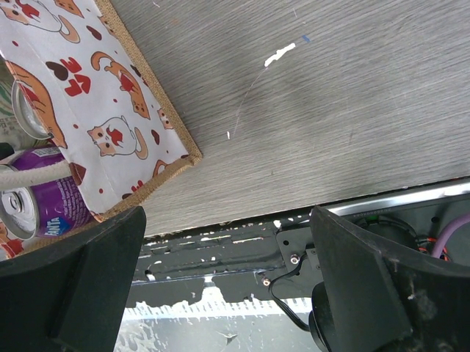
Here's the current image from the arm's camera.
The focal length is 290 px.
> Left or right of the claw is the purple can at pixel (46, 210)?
Left.
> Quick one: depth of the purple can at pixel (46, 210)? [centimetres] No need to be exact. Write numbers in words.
Nineteen centimetres.
